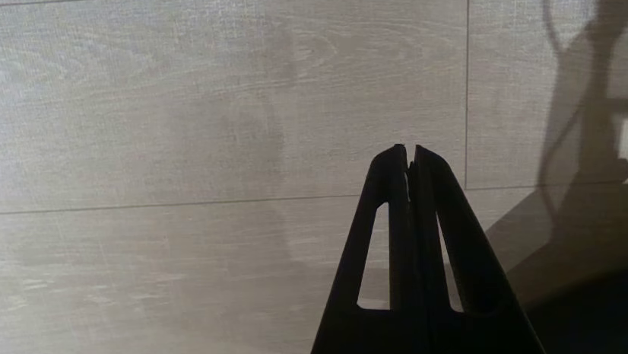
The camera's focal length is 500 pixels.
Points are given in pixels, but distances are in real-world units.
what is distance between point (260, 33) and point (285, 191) approx. 0.151 metres
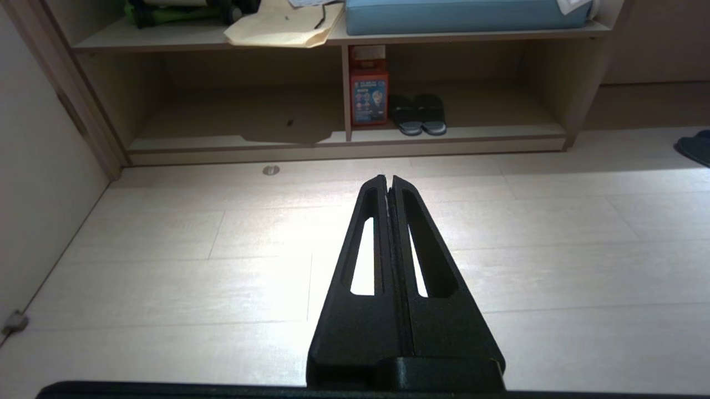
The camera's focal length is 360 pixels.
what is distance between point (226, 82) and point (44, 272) approx. 1.017 metres
